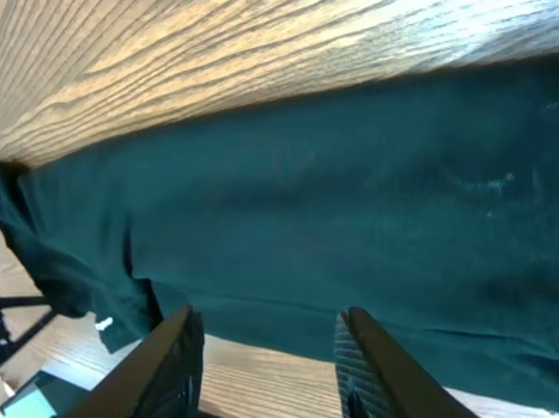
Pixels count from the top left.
TCP to the black cloth at (x=473, y=200) along tool axis (cm): 9
the black cloth at (x=473, y=200) left/right of gripper: right
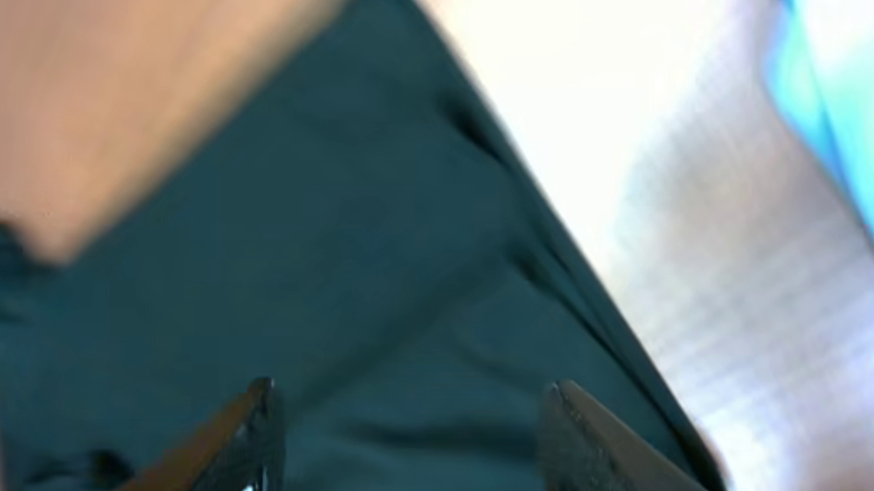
TCP to the black cloth at (x=347, y=262) along tool axis (cm): 21
the black cloth at (x=347, y=262) left/right of gripper: left
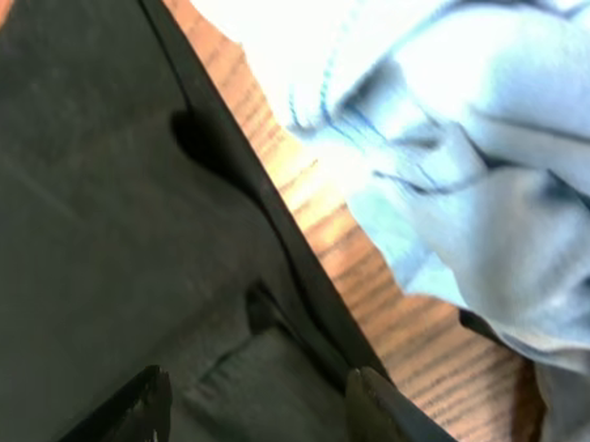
TCP to the grey-blue garment at (x=485, y=111) along tool axis (cm): 1
the grey-blue garment at (x=485, y=111) left/right of gripper: right
